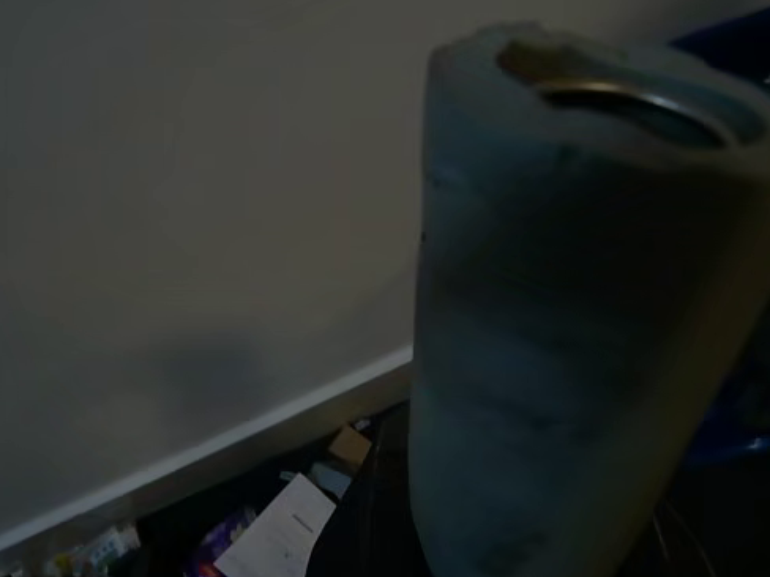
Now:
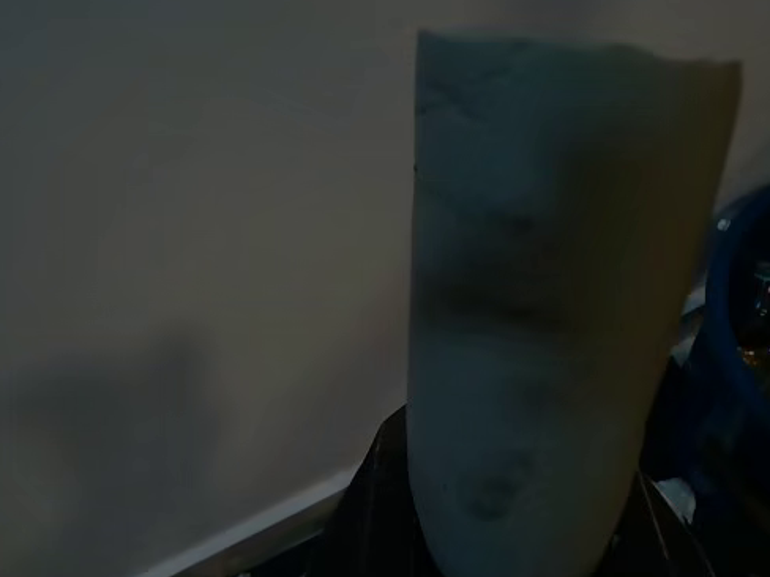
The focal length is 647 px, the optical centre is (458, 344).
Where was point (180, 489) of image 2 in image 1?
[306, 341]
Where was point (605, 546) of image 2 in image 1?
on the gripper
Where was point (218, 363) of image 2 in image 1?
[333, 229]
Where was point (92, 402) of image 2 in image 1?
[230, 264]
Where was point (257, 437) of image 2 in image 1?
[369, 297]
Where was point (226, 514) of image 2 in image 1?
[345, 365]
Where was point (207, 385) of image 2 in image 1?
[324, 249]
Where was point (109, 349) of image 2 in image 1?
[242, 217]
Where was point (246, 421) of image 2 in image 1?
[359, 282]
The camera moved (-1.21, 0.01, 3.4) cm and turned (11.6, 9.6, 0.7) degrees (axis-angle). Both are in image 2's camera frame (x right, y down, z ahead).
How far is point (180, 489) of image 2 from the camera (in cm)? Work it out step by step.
In image 1: (306, 341)
Lens distortion: small
With the camera's turn undone = (306, 341) rotated by (-11.6, -9.6, -0.7) degrees = (182, 480)
Disparity in y = 480 - 489 = -9 px, too small to triangulate
Estimated depth ~ 48.7 cm
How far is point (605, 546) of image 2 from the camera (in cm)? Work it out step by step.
In image 1: it moves with the camera, so can't triangulate
Estimated depth ~ 6.7 cm
